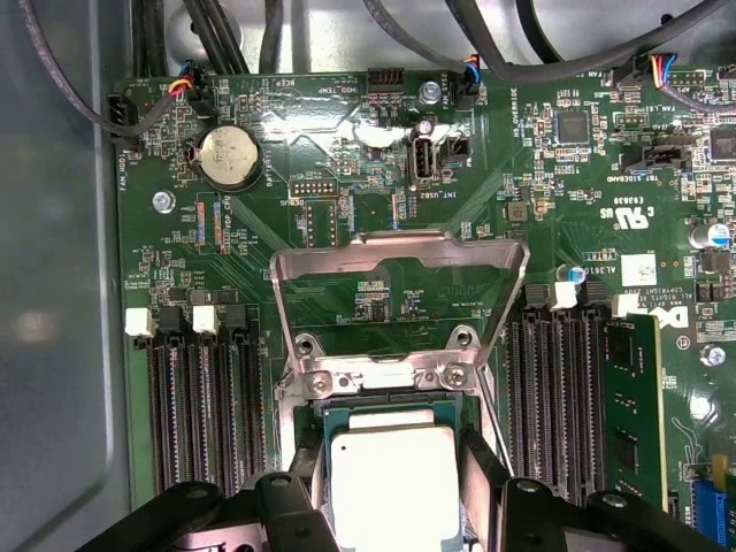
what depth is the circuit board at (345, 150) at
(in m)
Roughly 0.160m from the viewpoint.
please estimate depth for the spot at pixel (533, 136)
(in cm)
Roughly 16.4cm.
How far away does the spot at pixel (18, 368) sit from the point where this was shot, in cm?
It's about 11.0cm away.
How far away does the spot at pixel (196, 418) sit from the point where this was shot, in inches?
Depth: 6.1in.
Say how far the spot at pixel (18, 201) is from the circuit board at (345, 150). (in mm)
Just about 96mm.
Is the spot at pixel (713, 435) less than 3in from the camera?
No.
